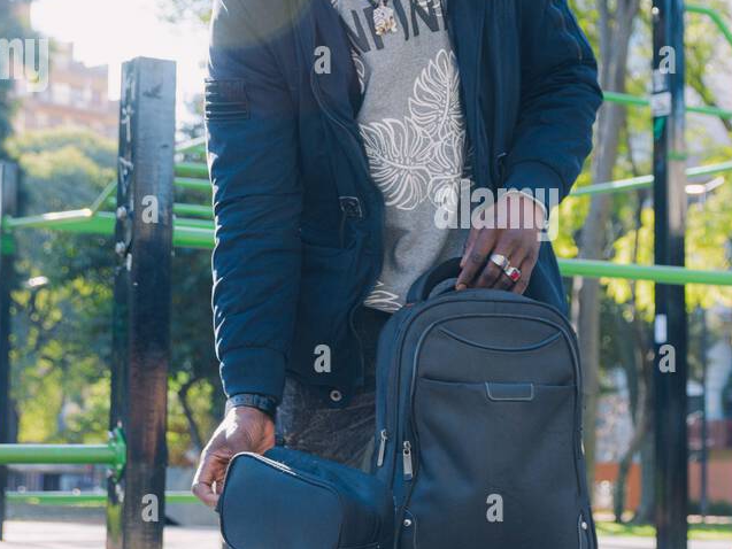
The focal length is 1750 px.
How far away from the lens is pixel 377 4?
11.0 ft

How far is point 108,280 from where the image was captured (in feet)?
87.2

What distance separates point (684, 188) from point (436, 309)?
171 inches

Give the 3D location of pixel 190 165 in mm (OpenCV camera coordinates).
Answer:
(-855, -530, 8631)

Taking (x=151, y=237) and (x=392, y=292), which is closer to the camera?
(x=392, y=292)

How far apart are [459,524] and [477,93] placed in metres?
0.87

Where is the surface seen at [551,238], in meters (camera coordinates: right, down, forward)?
(0.38, -0.07, 3.55)

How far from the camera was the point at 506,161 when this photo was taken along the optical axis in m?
3.39

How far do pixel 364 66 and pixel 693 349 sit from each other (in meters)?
33.2

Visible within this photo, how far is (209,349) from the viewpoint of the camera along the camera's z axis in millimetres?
20462

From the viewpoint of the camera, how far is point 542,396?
300cm

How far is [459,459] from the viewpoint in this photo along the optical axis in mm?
2946

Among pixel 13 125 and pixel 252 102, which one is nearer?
pixel 252 102

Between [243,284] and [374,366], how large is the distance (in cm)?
30

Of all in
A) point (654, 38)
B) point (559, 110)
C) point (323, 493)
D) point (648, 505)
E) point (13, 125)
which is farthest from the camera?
point (13, 125)

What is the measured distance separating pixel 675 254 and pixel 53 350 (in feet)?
95.6

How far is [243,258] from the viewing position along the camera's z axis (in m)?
3.29

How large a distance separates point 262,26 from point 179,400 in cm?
2041

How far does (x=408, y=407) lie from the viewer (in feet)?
9.68

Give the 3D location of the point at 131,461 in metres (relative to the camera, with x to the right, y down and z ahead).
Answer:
(-0.66, 0.53, 4.99)

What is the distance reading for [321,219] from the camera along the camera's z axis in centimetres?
339

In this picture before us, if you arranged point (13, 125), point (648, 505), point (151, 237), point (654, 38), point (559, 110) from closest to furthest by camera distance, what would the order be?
point (559, 110) → point (151, 237) → point (654, 38) → point (648, 505) → point (13, 125)

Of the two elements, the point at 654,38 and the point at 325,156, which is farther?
the point at 654,38
